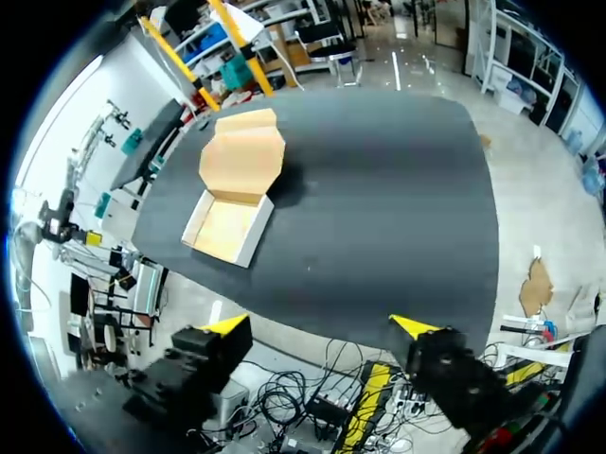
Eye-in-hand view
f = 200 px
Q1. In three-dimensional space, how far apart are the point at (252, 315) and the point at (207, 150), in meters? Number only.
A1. 0.988

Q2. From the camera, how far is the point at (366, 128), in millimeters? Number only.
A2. 422

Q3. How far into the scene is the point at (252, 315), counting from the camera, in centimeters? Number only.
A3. 111.5

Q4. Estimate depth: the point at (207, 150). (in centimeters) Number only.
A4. 40.4

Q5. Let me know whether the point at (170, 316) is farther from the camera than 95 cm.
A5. Yes.

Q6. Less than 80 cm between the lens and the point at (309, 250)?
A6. Yes.

